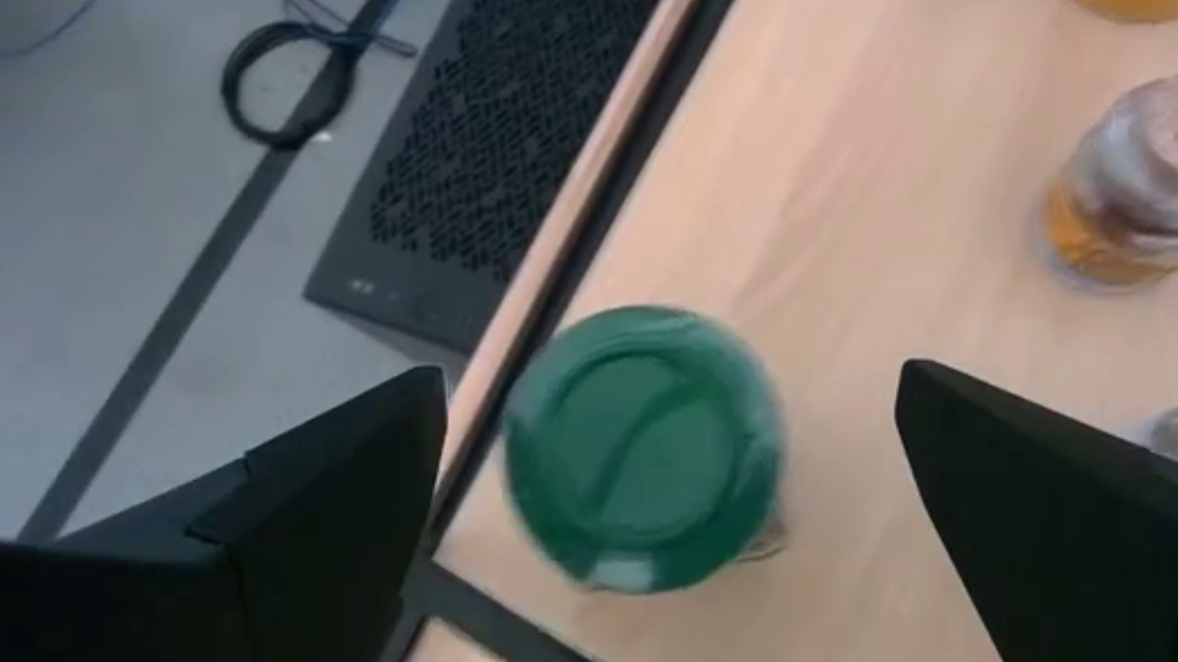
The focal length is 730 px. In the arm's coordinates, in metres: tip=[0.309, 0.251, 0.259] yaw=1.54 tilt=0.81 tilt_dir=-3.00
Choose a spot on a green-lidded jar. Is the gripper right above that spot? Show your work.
Green-lidded jar: pixel (645, 449)
Going straight down, the gripper lands at: (684, 401)
Gap right in the picture ≈ -0.007 m
Gap up in the picture ≈ -0.007 m
Picture right, in the arm's axes = (cos(yaw), sin(yaw)) = (cos(1.54), sin(1.54)) = (0.031, 1.000)
Picture up, in the arm's axes = (-sin(yaw), cos(yaw)) = (-1.000, 0.031)
Move = gap right * picture right + gap up * picture up = -0.007 * (0.031, 1.000) + (-0.007) * (-1.000, 0.031) = (0.007, -0.007) m
Goal = tip + move = (0.309, 0.251) + (0.007, -0.007) = (0.316, 0.244) m
Distance to move = sqrt(0.007^2 + (-0.007)^2) = 0.010 m
Lined up (within 0.02 m)? 0.010 < 0.02, so yes
